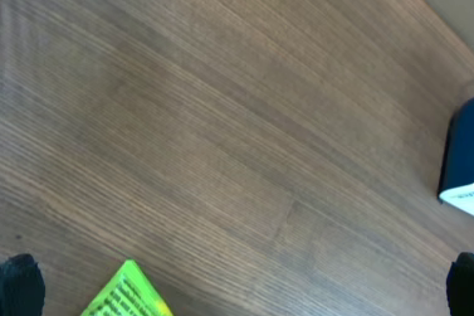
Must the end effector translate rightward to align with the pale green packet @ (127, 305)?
no
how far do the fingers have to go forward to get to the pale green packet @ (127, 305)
approx. 0.09 metres
